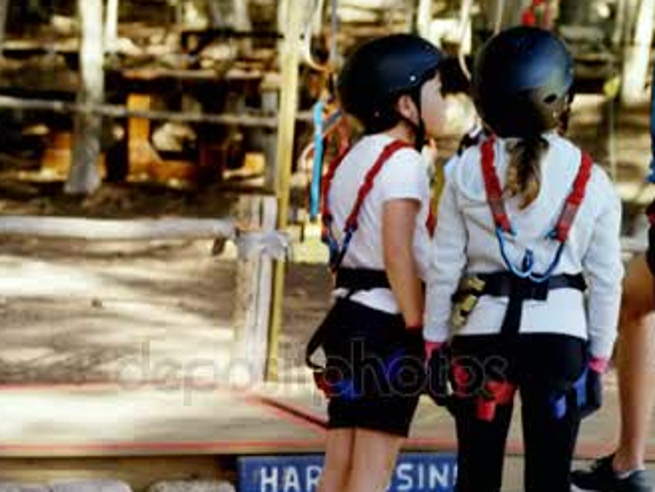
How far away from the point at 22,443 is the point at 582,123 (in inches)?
630

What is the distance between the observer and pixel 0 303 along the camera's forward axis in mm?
9500

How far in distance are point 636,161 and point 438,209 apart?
1434 cm

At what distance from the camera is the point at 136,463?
15.5ft

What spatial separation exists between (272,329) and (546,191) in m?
2.30

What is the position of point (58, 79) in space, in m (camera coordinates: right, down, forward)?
(-2.49, -1.55, 17.26)

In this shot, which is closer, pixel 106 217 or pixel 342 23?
pixel 106 217

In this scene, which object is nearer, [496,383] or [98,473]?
[496,383]

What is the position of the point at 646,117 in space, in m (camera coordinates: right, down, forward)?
(3.45, -1.39, 20.17)

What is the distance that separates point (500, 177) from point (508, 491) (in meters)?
1.33

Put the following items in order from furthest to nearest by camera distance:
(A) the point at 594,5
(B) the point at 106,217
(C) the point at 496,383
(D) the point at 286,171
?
1. (A) the point at 594,5
2. (B) the point at 106,217
3. (D) the point at 286,171
4. (C) the point at 496,383

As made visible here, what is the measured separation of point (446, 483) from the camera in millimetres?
4730

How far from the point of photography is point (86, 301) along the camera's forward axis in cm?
989

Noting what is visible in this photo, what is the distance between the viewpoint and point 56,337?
28.0 feet

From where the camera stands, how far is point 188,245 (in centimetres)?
1260

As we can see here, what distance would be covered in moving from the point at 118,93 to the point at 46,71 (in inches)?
44.8

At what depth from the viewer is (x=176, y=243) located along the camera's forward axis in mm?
12842

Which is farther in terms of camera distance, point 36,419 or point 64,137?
point 64,137

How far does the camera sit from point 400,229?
12.6 ft

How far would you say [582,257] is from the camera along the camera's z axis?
3.74 metres

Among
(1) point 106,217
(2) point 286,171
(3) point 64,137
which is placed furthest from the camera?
(3) point 64,137

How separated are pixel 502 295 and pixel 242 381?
86.2 inches

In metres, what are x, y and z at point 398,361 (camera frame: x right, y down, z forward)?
(0.15, 0.24, 3.88)
